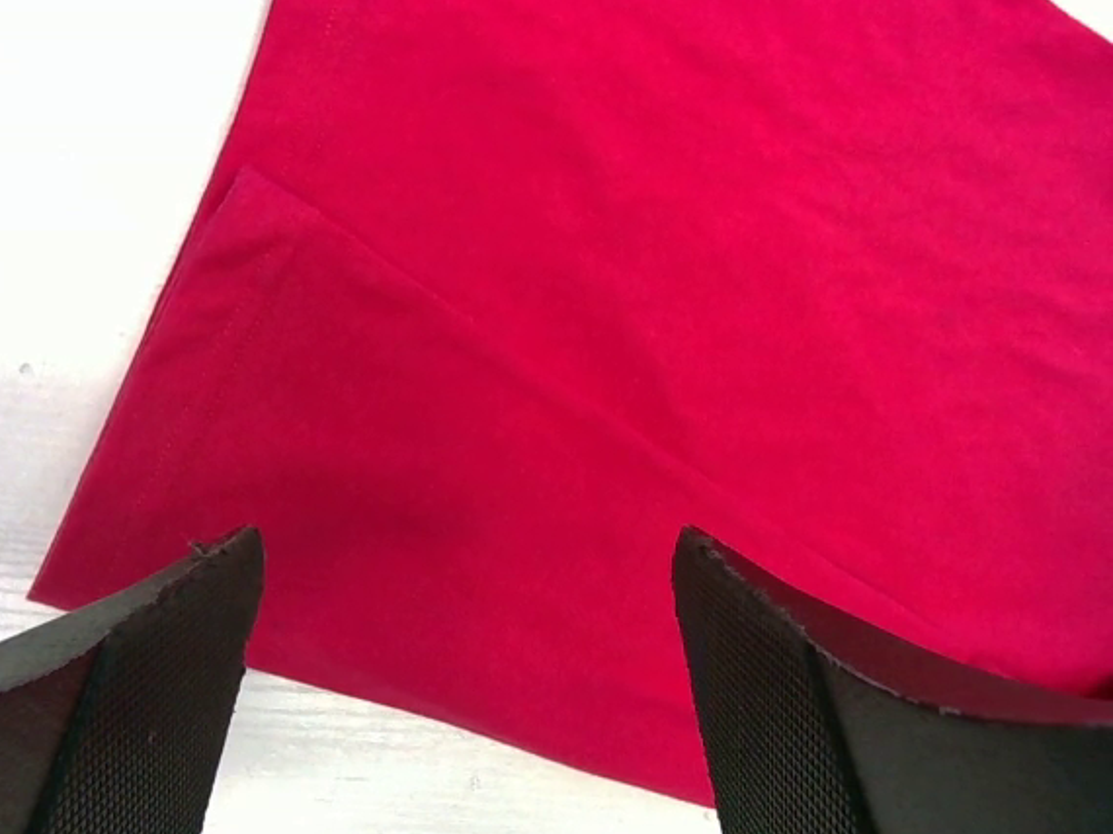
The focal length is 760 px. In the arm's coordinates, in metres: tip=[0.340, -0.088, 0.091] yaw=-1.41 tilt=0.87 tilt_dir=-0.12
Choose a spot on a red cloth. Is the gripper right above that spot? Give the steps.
Red cloth: at (563, 272)
Where the gripper would land: (382, 534)
Error right in the picture ≈ 0.056 m
Error up in the picture ≈ 0.080 m
Picture right, in the arm's axes = (cos(yaw), sin(yaw)) = (cos(-1.41), sin(-1.41)) = (0.160, -0.987)
Picture up, in the arm's axes = (-sin(yaw), cos(yaw)) = (0.987, 0.160)
Move = error right × picture right + error up × picture up = 0.056 × (0.160, -0.987) + 0.080 × (0.987, 0.160) = (0.088, -0.042) m
Goal = tip + move = (0.340, -0.088) + (0.088, -0.042) = (0.428, -0.130) m
Length of the move = √(0.088² + (-0.042)²) = 0.098 m
Lined up (within 0.02 m)? 0.098 ≥ 0.02, so no
